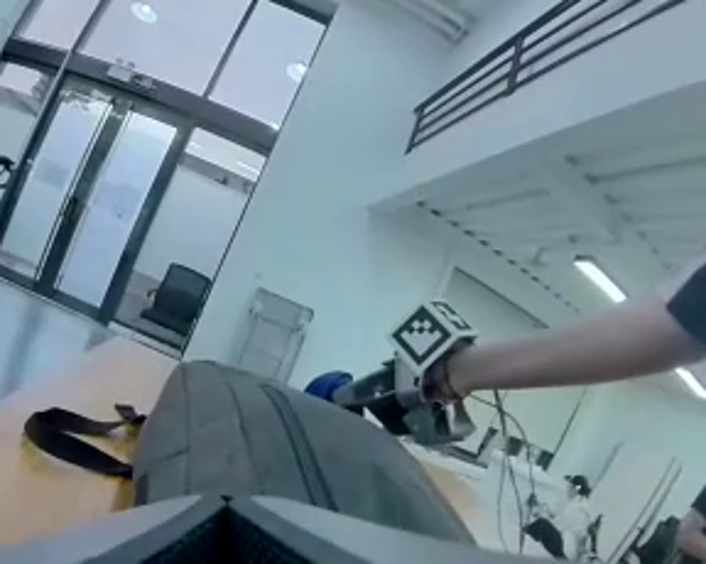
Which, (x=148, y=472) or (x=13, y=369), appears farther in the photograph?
(x=13, y=369)

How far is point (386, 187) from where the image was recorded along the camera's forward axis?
3.998 metres

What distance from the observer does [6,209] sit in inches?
111.88

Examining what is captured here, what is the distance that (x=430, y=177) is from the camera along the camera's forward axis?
3.162 meters

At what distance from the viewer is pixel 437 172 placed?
121.69 inches

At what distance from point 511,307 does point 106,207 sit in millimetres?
4974

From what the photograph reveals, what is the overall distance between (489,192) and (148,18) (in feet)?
13.626

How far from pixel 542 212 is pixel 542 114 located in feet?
4.171

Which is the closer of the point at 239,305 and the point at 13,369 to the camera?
the point at 13,369

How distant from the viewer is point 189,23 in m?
3.644

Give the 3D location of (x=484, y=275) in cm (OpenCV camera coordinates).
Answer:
(157.8, -8.2, 465.8)

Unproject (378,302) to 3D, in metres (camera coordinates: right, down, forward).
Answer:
(0.281, 0.223, 4.145)

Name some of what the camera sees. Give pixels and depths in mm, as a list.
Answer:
- backpack (251, 437): 236 mm

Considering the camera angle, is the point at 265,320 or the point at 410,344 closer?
the point at 410,344

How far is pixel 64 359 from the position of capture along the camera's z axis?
82.22 inches

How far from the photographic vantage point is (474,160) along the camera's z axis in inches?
104.38

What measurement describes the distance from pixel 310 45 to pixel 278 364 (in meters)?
3.738

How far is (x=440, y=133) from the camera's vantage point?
3.431 meters
